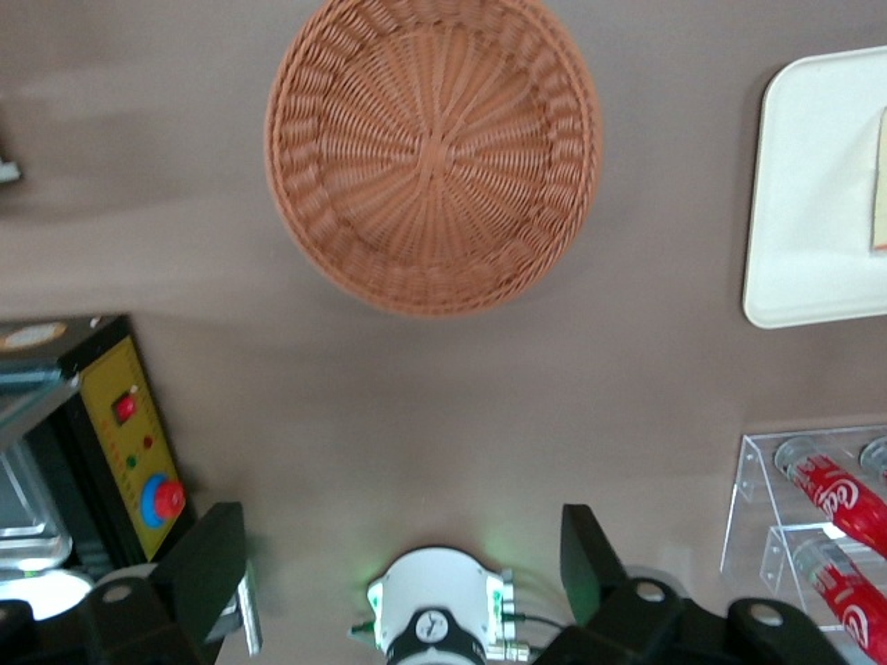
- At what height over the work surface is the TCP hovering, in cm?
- 41.9 cm.
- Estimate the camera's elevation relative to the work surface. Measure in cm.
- 54.7 cm.
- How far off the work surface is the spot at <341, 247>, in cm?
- 3.2 cm.
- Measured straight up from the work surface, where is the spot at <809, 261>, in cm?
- 0.0 cm.
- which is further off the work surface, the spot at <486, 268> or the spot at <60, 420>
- The spot at <60, 420>.
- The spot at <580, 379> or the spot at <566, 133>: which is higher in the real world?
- The spot at <566, 133>.
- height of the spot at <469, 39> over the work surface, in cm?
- 1.6 cm.
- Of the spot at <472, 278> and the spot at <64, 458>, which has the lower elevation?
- The spot at <472, 278>.
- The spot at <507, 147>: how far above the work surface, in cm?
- 1.6 cm.
